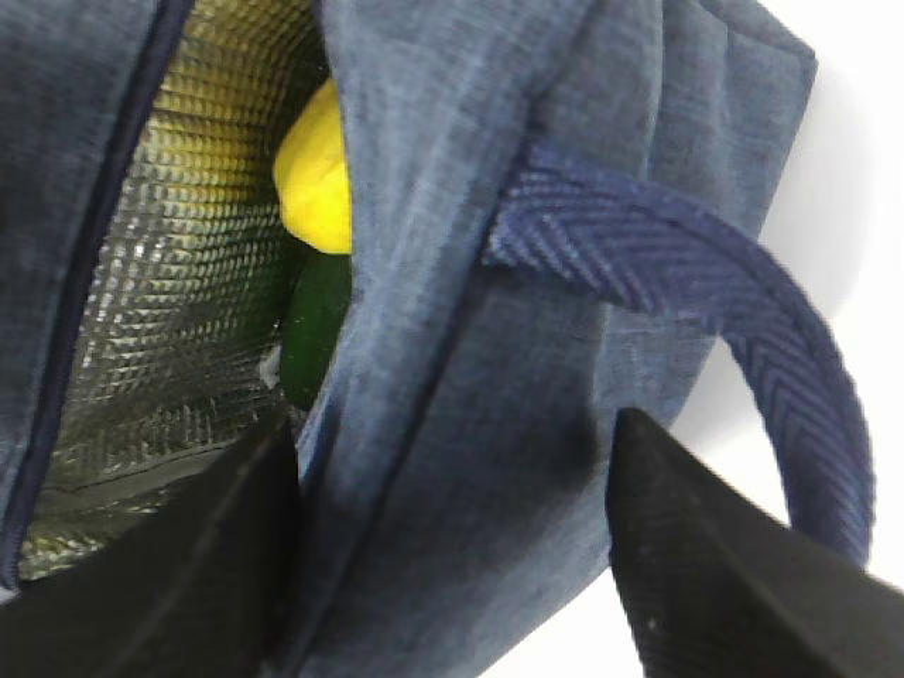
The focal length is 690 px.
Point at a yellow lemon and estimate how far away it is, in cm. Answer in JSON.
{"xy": [308, 173], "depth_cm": 21.9}
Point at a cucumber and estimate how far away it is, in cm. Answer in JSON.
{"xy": [321, 295], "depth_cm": 28.0}
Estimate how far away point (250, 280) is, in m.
0.26
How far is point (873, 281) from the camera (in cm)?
22.0
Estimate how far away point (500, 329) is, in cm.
10.2
